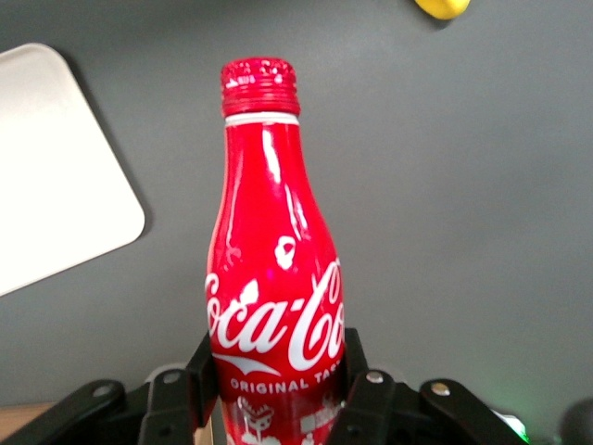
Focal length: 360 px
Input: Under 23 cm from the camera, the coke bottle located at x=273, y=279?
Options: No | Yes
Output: Yes
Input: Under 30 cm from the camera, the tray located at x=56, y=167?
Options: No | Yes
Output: No
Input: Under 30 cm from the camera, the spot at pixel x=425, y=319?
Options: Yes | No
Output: No
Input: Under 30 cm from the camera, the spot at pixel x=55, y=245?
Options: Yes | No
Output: No
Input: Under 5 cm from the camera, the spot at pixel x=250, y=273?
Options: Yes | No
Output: No
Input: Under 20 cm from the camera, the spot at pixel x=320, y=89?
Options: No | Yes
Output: No
